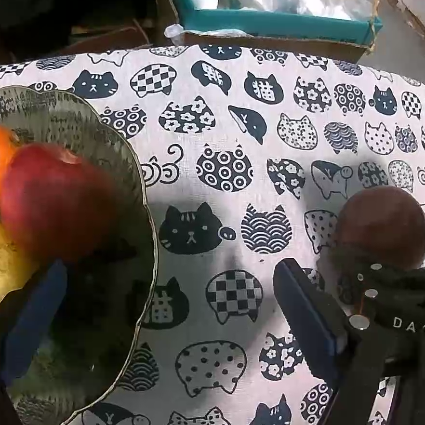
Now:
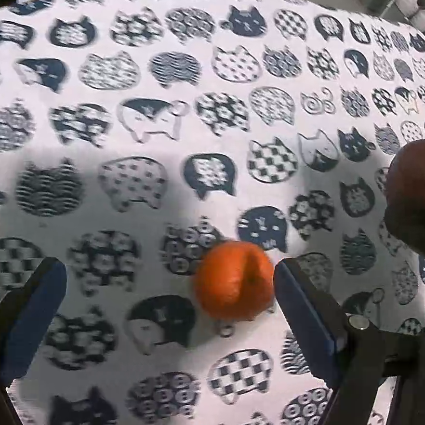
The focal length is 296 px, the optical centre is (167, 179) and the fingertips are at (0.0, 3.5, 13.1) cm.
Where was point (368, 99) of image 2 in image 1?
out of view
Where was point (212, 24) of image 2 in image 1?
[364, 101]
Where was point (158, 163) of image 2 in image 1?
[336, 217]
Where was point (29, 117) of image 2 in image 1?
[248, 164]
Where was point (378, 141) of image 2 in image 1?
out of view
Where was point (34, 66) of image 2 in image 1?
[239, 114]
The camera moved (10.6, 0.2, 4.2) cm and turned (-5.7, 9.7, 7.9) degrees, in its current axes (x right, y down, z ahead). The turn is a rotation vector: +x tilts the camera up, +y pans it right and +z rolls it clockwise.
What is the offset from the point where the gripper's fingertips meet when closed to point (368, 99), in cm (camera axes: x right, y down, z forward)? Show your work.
Match in image 1: out of view, so can't triangulate
Depth by eye: about 24.8 cm
Right of the camera: about 20.9 cm
Down from the camera: about -8.3 cm
From the fingertips = (right, down, depth) - fingertips = (20.9, -8.3, 24.8) - (0.0, 3.5, 13.1) = (20.9, -11.8, 11.7) cm
Would the fingertips close on that exact spot? no
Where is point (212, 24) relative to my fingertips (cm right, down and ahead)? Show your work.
Match in image 1: (364, 101)
Lens distortion: too large to triangulate
Depth by eye: about 22.8 cm
Right of the camera: about 3.9 cm
Down from the camera: about -13.3 cm
From the fingertips = (right, down, depth) - fingertips = (3.9, -13.3, 22.8) - (0.0, 3.5, 13.1) = (3.9, -16.8, 9.7) cm
Would the fingertips close on that exact spot? no
